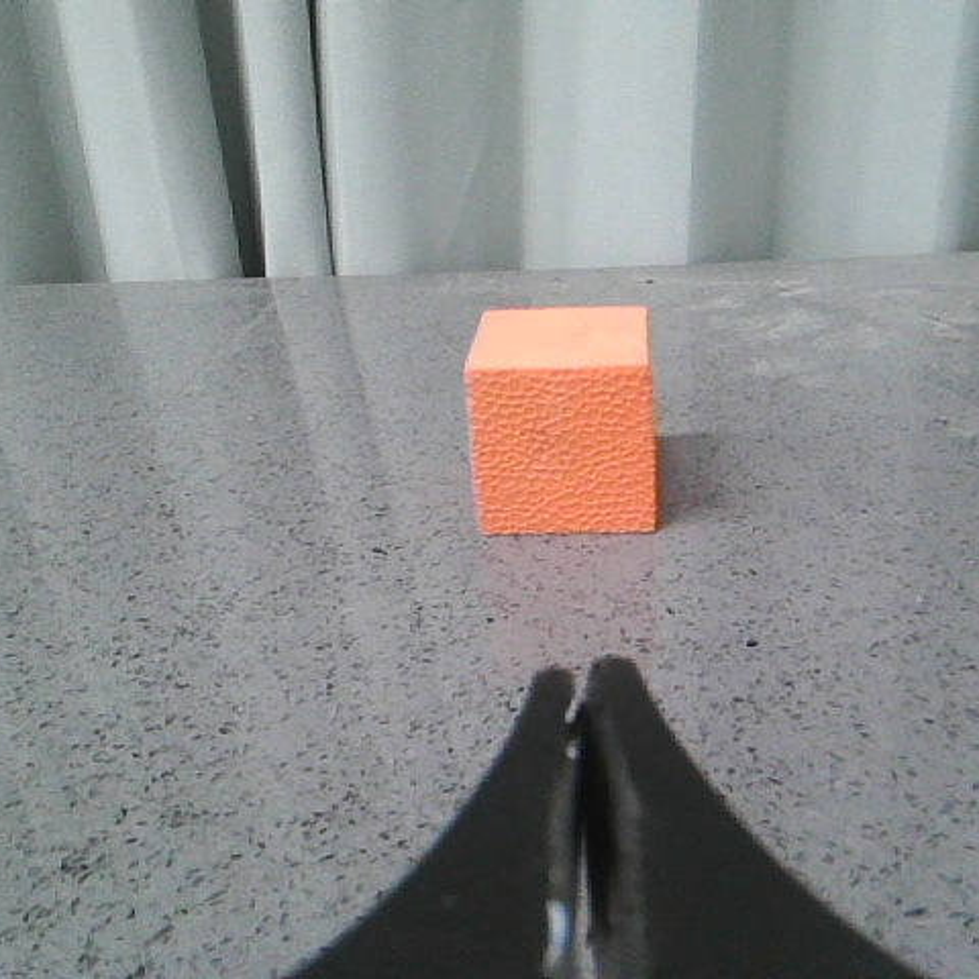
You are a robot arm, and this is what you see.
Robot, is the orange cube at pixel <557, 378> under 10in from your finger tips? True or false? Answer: True
